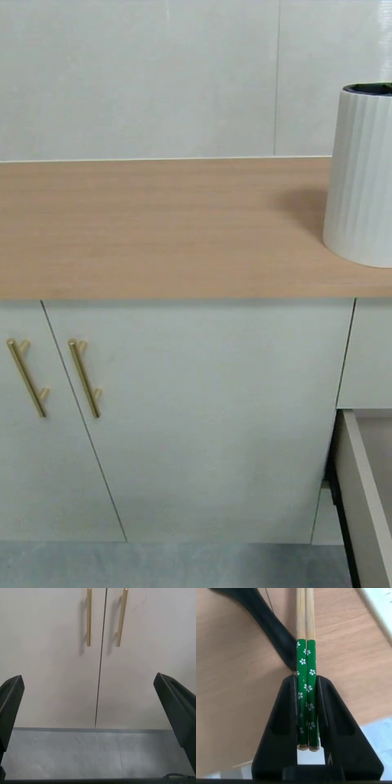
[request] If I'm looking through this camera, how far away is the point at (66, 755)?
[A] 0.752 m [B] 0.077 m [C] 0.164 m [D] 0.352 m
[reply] A
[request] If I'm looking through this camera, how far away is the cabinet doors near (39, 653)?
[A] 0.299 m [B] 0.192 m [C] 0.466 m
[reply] C
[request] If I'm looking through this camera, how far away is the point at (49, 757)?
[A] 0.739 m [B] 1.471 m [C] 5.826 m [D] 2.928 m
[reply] A
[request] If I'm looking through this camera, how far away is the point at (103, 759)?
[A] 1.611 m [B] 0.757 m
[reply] B
